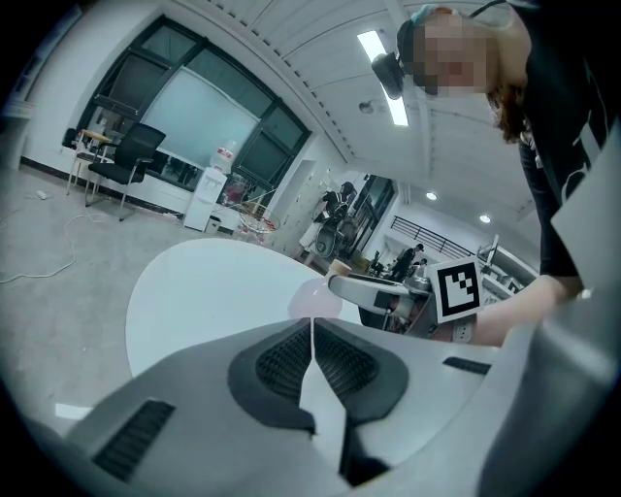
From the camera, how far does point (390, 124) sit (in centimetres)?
179.8

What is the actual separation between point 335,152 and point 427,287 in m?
3.663

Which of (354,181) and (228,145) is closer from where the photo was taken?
(228,145)

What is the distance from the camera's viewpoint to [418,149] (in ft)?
6.236

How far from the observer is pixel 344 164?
339.0cm

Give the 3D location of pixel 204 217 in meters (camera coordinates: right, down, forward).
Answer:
(-1.446, -0.395, 1.699)

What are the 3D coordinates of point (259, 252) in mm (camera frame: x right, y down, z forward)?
(-135, 15, 367)

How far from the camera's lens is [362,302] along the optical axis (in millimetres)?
161

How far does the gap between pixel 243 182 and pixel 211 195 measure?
92.8cm

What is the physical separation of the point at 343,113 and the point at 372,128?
0.600 m

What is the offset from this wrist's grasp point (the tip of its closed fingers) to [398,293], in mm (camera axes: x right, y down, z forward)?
(88, -2, 35)

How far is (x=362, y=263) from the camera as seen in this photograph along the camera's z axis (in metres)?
6.149

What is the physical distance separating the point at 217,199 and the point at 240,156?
81.9 centimetres

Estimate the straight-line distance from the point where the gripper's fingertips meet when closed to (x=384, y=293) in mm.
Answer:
85

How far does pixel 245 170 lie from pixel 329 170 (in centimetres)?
154.9

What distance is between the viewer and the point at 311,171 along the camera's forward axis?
236.4 cm

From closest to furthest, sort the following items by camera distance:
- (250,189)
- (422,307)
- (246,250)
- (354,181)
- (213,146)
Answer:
1. (422,307)
2. (246,250)
3. (213,146)
4. (250,189)
5. (354,181)

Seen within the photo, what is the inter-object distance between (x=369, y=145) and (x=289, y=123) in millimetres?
1691

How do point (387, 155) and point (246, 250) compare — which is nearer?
point (246, 250)

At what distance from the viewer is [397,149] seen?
89.17 inches

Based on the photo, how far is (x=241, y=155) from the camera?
6.931ft

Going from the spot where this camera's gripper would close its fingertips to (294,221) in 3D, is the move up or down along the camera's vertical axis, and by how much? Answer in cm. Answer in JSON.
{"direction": "up", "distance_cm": 51.7}

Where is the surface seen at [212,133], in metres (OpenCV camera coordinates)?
(-1.554, -1.776, 1.678)

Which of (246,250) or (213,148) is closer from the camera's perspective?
(246,250)

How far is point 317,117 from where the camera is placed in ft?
7.411

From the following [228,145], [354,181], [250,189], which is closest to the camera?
[228,145]

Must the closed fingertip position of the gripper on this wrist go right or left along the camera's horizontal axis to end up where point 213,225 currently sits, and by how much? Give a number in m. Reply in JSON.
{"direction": "left", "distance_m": 1.396}
